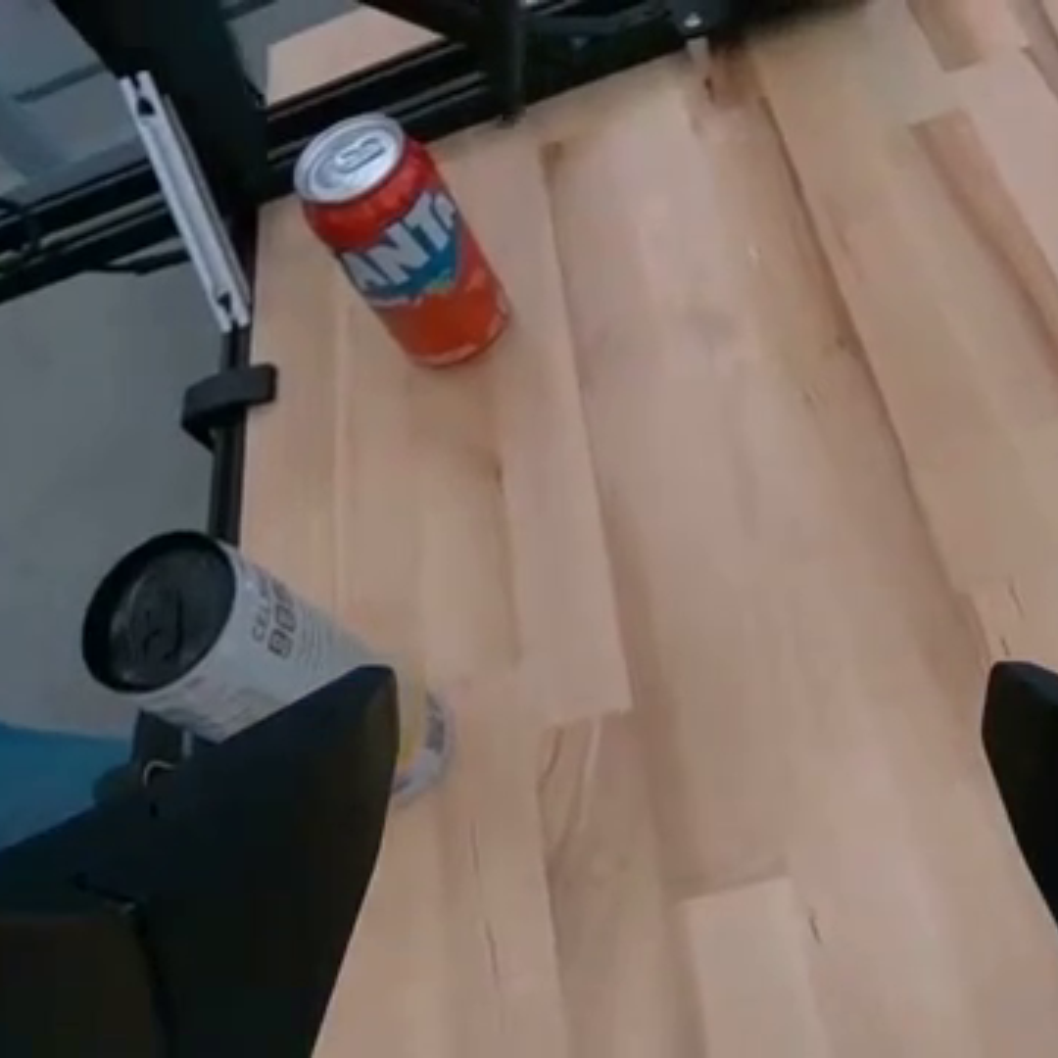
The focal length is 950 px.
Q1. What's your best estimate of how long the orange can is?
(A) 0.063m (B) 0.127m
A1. B

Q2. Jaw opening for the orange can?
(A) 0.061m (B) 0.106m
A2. A

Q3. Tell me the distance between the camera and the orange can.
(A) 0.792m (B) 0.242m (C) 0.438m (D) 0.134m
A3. C

